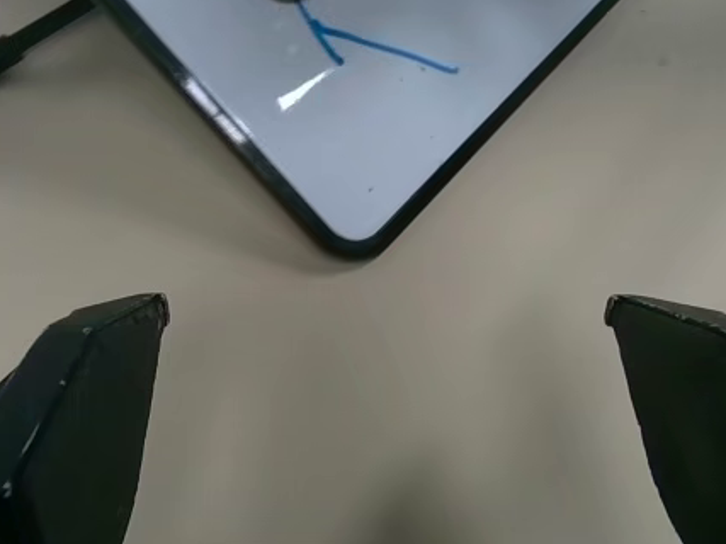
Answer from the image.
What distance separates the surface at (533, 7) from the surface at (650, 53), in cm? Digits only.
4.5
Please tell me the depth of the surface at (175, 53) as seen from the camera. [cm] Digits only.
15.0
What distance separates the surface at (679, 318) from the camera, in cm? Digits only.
8.7
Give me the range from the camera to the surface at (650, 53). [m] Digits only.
0.211
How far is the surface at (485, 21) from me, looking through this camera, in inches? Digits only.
7.3
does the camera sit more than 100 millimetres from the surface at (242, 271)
yes
